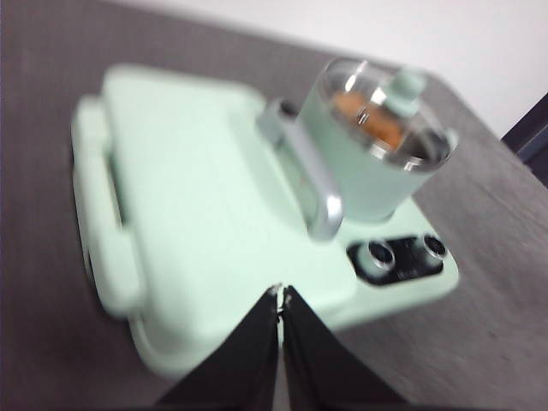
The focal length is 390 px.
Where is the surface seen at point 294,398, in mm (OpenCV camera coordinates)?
(4, 51, 104)

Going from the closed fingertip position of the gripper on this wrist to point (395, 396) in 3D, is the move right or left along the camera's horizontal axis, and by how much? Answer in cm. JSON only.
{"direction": "right", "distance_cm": 1.9}

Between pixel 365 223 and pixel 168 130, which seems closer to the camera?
pixel 168 130

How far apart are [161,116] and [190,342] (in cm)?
20.2

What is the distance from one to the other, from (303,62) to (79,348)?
0.63 m

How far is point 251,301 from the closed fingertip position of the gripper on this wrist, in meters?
0.14

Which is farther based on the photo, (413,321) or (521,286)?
(521,286)

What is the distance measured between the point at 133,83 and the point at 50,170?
0.374 ft

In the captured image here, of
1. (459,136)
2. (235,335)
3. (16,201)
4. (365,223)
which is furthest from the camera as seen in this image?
(459,136)

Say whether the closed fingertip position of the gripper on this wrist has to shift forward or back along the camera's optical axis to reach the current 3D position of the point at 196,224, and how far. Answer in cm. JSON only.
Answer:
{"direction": "forward", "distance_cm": 15.9}

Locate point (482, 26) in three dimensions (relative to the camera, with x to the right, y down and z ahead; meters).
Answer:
(0.502, -0.446, 0.970)

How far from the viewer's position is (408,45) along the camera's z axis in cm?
92.4

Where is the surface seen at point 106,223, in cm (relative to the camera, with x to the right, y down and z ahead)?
(-12.0, 1.2, 26.9)

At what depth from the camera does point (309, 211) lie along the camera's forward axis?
325mm

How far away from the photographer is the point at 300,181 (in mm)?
341

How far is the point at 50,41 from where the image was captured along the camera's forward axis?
48.7 centimetres

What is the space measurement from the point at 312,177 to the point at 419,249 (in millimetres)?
168

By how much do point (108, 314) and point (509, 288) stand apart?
1.717 ft

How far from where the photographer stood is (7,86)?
412 millimetres

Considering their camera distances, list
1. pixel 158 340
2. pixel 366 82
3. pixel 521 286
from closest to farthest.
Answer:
pixel 158 340 → pixel 366 82 → pixel 521 286

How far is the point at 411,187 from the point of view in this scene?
0.39 m

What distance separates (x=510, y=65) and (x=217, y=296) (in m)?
1.25

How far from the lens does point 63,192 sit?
358 millimetres

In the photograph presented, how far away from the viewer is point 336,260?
316mm

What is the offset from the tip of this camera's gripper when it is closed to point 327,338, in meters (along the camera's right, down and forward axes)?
(0.010, 0.000, -0.036)

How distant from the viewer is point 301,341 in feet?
0.28

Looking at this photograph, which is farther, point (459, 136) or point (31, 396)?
point (459, 136)
